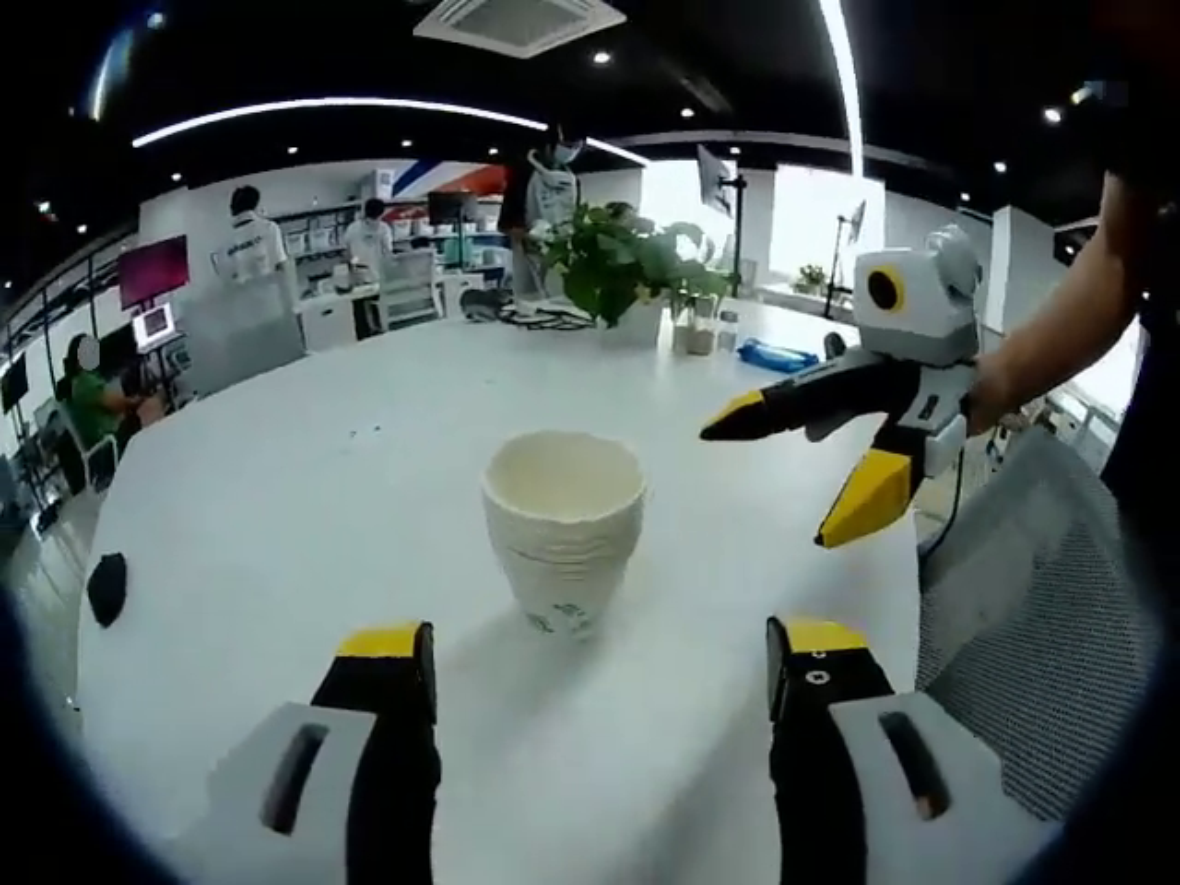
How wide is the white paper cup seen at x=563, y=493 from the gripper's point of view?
about 6.7 cm
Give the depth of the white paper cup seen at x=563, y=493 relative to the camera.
about 20.5 cm
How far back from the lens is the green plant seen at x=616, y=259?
about 67.1 cm
